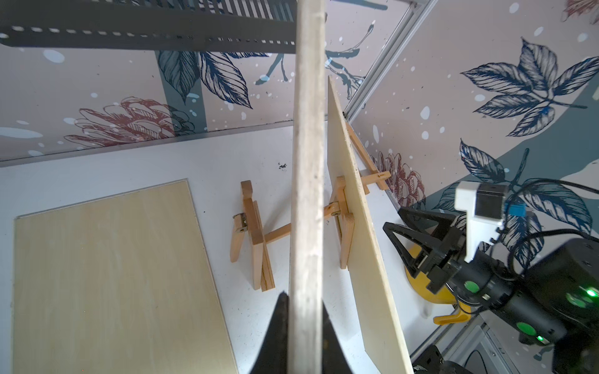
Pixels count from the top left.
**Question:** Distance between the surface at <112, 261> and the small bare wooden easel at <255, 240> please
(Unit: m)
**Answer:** 0.336

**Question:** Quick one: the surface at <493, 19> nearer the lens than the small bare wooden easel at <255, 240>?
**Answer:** no

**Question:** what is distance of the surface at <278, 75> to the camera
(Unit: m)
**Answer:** 0.607

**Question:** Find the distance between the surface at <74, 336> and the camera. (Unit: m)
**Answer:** 0.348

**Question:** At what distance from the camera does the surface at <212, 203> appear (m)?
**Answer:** 0.529

